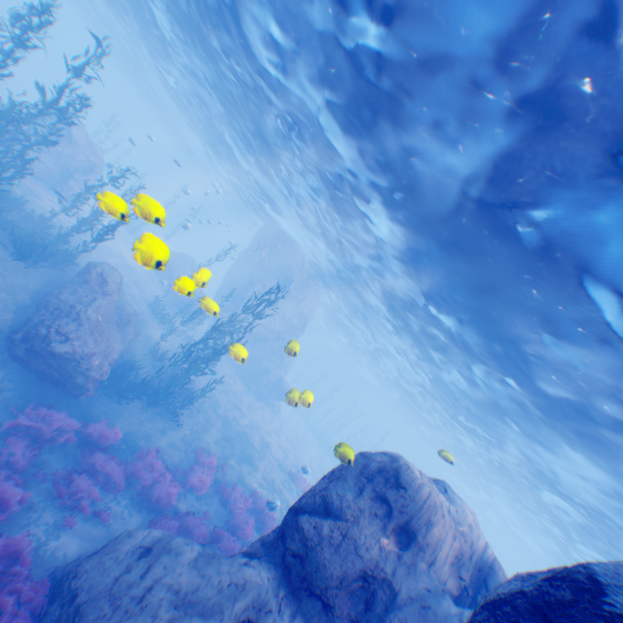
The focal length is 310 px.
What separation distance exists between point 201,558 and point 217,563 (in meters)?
0.42

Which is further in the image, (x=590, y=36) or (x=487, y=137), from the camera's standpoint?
(x=487, y=137)

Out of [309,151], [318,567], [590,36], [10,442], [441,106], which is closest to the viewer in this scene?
[590,36]

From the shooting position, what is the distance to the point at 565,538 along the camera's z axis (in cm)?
2553

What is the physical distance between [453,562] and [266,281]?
26279 millimetres

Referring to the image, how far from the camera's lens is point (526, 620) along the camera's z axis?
4.10 m

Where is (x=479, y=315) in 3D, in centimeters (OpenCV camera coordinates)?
(698, 18, 1295)

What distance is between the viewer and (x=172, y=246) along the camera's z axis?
6297 cm

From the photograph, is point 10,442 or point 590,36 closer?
point 590,36

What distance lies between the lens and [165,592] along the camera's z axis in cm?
595

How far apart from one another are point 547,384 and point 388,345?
16.8m

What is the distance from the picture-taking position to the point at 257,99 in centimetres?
1596

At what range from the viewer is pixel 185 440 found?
15.6 metres

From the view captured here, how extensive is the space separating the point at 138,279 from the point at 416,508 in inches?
978

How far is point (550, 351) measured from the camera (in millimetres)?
10828

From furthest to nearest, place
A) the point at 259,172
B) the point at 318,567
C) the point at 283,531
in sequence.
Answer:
the point at 259,172
the point at 283,531
the point at 318,567

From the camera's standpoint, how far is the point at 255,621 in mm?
5758

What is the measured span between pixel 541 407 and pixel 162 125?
6250cm

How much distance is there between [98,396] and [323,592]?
11.6m

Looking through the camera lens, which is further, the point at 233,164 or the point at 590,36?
the point at 233,164

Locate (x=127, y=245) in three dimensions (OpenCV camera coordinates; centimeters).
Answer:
(-1756, -626, 2966)

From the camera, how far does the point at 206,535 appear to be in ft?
34.7

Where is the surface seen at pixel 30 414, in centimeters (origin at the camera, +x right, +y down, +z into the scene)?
(-903, 330, 1002)
